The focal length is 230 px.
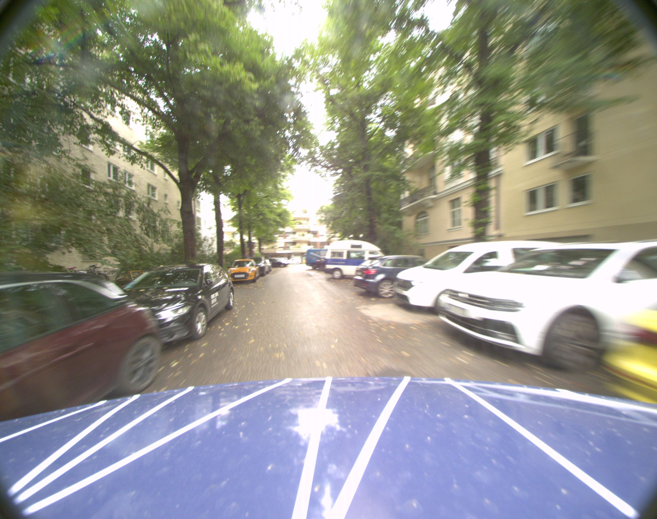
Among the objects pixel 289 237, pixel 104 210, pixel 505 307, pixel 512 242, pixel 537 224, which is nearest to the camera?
pixel 505 307

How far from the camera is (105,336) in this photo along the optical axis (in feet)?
7.69

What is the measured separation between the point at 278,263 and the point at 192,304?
30.9m

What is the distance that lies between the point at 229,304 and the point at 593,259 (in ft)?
25.7

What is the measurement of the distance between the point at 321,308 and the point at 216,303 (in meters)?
2.88

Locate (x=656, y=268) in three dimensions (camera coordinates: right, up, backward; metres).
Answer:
(4.27, -0.08, -3.02)

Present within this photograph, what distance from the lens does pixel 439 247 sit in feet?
67.1

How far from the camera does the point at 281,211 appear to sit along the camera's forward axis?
3527 centimetres

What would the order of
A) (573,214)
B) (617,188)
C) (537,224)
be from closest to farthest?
1. (617,188)
2. (573,214)
3. (537,224)

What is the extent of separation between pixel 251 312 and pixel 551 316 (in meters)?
6.71

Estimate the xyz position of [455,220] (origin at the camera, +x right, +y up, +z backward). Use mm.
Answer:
(10523, 3451, -19321)

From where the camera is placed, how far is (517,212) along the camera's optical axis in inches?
528

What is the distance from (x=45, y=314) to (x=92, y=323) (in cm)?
40

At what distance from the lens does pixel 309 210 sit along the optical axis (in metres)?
56.5

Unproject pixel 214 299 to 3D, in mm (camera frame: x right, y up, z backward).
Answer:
(-2689, -878, -5400)

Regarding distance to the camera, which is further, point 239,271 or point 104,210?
point 239,271

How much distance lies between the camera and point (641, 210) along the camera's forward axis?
8.72 meters

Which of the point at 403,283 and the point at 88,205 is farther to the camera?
the point at 88,205

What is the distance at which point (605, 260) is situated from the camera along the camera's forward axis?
131 inches

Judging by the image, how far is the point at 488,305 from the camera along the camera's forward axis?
3.19 metres

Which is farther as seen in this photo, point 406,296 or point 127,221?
point 127,221

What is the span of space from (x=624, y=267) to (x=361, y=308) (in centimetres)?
512

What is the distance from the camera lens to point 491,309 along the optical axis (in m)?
3.10
